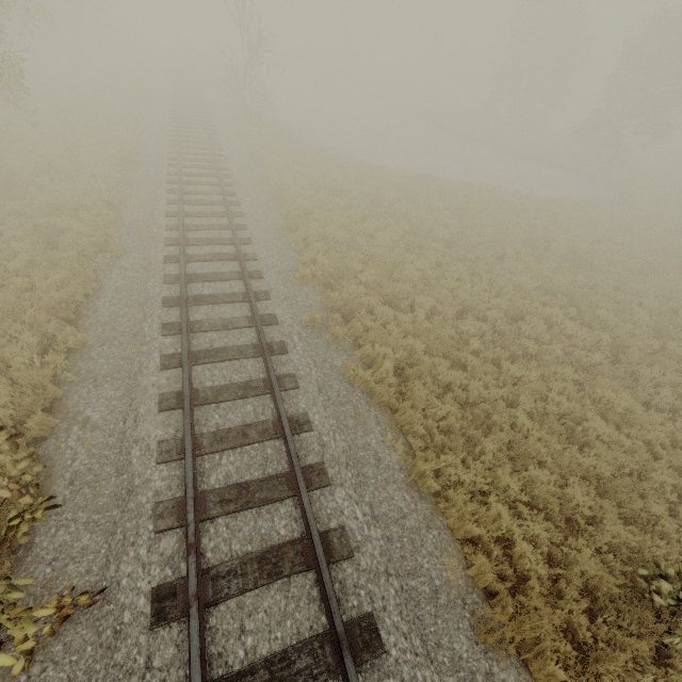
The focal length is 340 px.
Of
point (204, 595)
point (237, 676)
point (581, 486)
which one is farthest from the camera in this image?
point (581, 486)

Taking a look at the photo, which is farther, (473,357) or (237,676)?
(473,357)

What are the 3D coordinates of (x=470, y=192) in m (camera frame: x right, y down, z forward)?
(7.49, -8.60, 19.72)

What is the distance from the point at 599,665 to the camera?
458 cm

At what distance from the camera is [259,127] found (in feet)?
76.2

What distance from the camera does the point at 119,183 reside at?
43.2 ft

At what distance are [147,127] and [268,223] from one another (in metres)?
13.2

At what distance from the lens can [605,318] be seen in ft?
36.0

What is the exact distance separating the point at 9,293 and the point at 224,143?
559 inches

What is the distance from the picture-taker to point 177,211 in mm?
11469

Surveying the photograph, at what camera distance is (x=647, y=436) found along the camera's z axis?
7.62 m

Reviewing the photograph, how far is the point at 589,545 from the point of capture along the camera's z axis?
572 cm

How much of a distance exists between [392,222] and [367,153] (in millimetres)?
13595

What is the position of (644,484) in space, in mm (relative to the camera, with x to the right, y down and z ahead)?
(6019, 2845, 6770)

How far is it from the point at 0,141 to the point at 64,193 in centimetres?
650

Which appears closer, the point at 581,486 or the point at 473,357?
the point at 581,486

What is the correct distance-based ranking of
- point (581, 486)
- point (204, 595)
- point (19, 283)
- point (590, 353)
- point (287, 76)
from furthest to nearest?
point (287, 76) → point (590, 353) → point (19, 283) → point (581, 486) → point (204, 595)

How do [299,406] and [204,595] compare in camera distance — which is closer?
[204,595]

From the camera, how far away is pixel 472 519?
5.62m

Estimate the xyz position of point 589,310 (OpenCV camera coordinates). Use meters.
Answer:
(8.12, -0.99, 11.12)

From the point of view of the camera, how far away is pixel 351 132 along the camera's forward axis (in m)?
29.2
